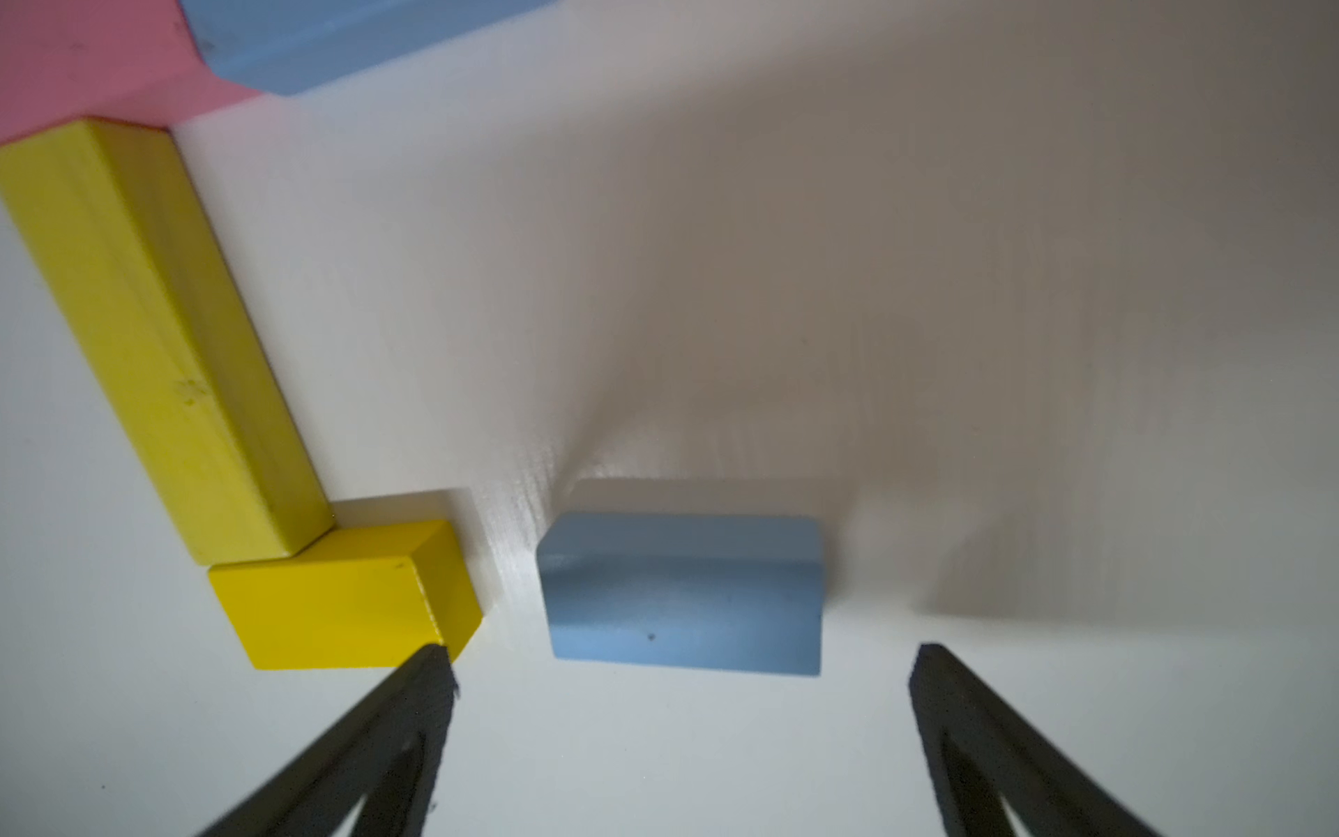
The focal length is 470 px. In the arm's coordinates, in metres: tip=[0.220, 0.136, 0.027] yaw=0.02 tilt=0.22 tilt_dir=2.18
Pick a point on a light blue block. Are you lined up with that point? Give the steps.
Light blue block: at (699, 591)
Where the gripper would land: (676, 660)
Offset right in the image: about 0.004 m
Offset up in the image: about 0.016 m
Image right, in the arm's axes = (cos(yaw), sin(yaw)) = (cos(0.02), sin(0.02)) = (1.000, 0.020)
Image up, in the arm's axes = (-sin(yaw), cos(yaw)) = (-0.020, 1.000)
Move = offset right * image right + offset up * image up = 0.004 * (1.000, 0.020) + 0.016 * (-0.020, 1.000) = (0.004, 0.016) m
New position = tip + move = (0.220, 0.136) + (0.004, 0.016) = (0.224, 0.152) m
Distance to move = sqrt(0.004^2 + 0.016^2) = 0.016 m
Lined up (within 0.02 m)? 0.016 < 0.02, so yes
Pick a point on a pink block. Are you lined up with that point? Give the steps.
Pink block: at (141, 77)
Where the gripper would land: (676, 660)
Offset right in the image: about -0.095 m
Offset up in the image: about 0.104 m
Image right, in the arm's axes = (cos(yaw), sin(yaw)) = (cos(0.02), sin(0.02)) = (1.000, 0.020)
Image up, in the arm's axes = (-sin(yaw), cos(yaw)) = (-0.020, 1.000)
Move = offset right * image right + offset up * image up = -0.095 * (1.000, 0.020) + 0.104 * (-0.020, 1.000) = (-0.097, 0.102) m
New position = tip + move = (0.220, 0.136) + (-0.097, 0.102) = (0.123, 0.238) m
Distance to move = sqrt((-0.097)^2 + 0.102^2) = 0.141 m
Lined up (within 0.02 m)? 0.141 >= 0.02, so no
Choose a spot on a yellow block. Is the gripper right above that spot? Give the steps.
Yellow block: at (346, 605)
Where the gripper would land: (676, 660)
Offset right in the image: about -0.083 m
Offset up in the image: about 0.001 m
Image right, in the arm's axes = (cos(yaw), sin(yaw)) = (cos(0.02), sin(0.02)) = (1.000, 0.020)
Image up, in the arm's axes = (-sin(yaw), cos(yaw)) = (-0.020, 1.000)
Move = offset right * image right + offset up * image up = -0.083 * (1.000, 0.020) + 0.001 * (-0.020, 1.000) = (-0.083, -0.001) m
New position = tip + move = (0.220, 0.136) + (-0.083, -0.001) = (0.137, 0.135) m
Distance to move = sqrt((-0.083)^2 + (-0.001)^2) = 0.083 m
Lined up (within 0.02 m)? 0.083 >= 0.02, so no
